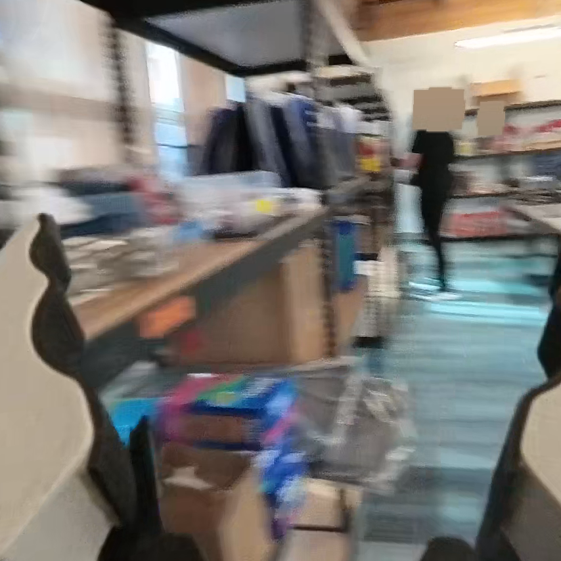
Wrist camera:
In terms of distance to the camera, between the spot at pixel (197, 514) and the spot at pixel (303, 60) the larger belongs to the spot at pixel (303, 60).
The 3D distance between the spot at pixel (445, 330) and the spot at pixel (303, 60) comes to 2.17m.
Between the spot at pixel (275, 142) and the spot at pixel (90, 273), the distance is 1.12m.
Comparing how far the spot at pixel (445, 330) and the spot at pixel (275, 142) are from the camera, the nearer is the spot at pixel (275, 142).
